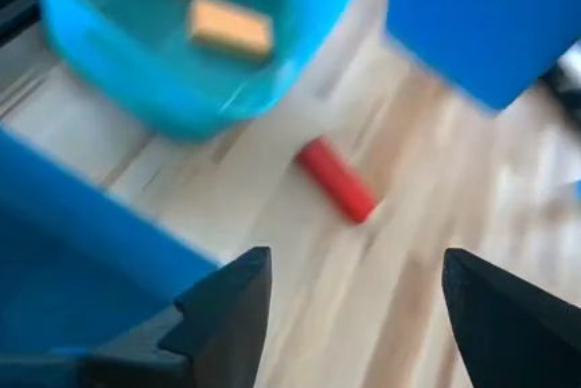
To reach the orange block seen at (229,27), the blue bin seen at (67,270) would have to move horizontally in the image, toward the right.
The vertical direction in the picture that takes the orange block seen at (229,27) to the blue bin seen at (67,270) is down.
